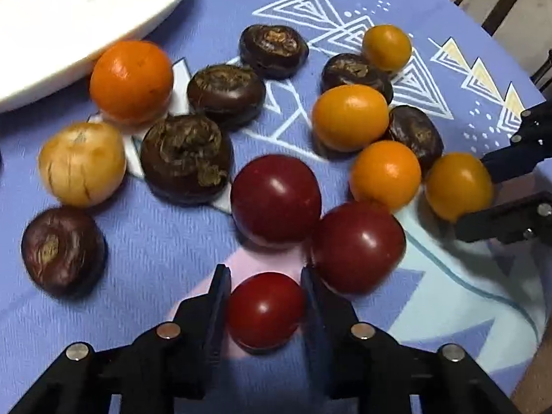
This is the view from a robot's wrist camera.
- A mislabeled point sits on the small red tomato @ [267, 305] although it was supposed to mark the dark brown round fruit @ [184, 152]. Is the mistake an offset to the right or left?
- right
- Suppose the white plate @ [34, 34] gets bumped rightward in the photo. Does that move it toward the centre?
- yes
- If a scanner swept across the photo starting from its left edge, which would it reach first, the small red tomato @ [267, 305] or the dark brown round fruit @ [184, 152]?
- the dark brown round fruit
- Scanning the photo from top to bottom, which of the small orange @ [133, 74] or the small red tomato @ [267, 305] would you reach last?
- the small red tomato
